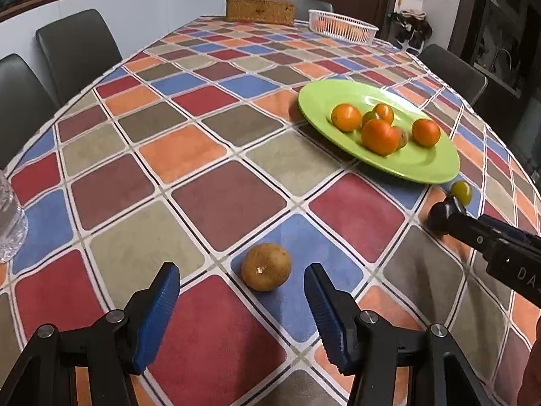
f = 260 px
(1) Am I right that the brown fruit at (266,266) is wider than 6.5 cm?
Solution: nope
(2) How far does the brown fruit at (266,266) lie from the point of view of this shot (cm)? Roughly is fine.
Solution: Relative to the camera, the brown fruit at (266,266) sits at a depth of 13 cm.
